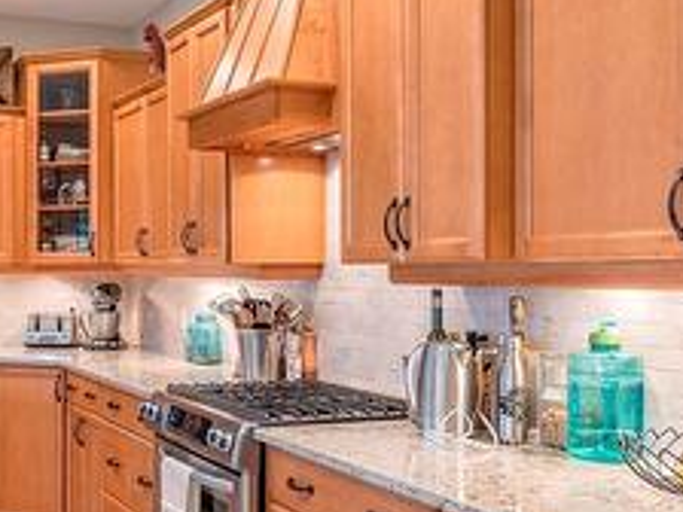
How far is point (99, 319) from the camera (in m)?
5.31
